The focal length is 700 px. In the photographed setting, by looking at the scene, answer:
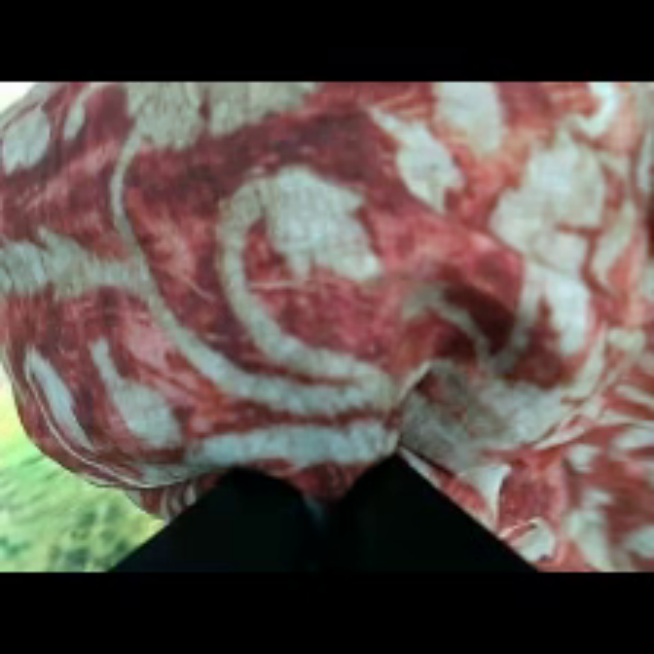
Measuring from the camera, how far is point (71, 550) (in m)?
0.32

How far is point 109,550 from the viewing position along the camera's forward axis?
316 mm

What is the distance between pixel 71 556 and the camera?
1.045 feet

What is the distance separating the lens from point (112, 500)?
0.31 m
